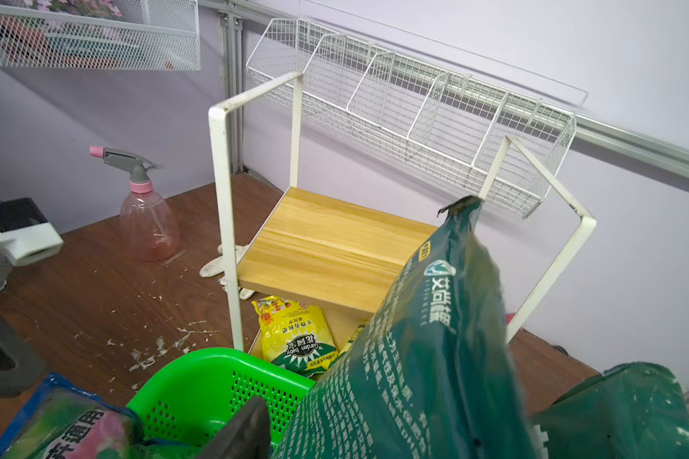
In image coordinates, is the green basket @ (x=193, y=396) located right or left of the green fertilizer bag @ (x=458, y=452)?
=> left
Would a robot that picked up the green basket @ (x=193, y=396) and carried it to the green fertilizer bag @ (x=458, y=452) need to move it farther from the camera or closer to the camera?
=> closer
